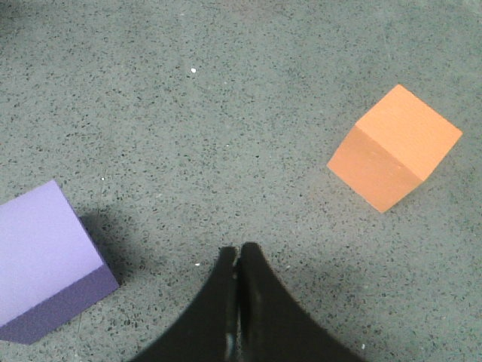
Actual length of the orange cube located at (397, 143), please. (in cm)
8.3 centimeters
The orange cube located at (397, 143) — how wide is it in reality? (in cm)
5.9 centimeters
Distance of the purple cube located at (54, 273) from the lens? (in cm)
19.2 centimeters
